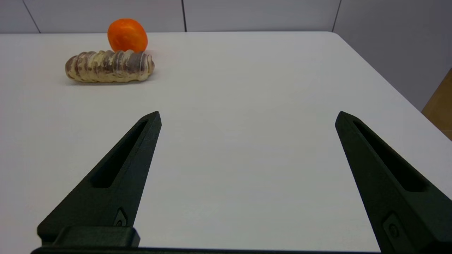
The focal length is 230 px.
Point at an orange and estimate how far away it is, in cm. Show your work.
Position in the image: (127, 34)
Opposite edges: (107, 35), (146, 35)
Size in pixels = 146 - 107 = 39 px
Actual size ≈ 7.6 cm
Depth = focal length × actual size / size in pixels = 230 × 7.6 / 39 = 44.8 cm
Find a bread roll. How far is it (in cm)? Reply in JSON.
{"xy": [109, 66], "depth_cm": 40.7}
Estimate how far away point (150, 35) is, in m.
0.629
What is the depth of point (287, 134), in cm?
32.5
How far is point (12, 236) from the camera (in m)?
0.229
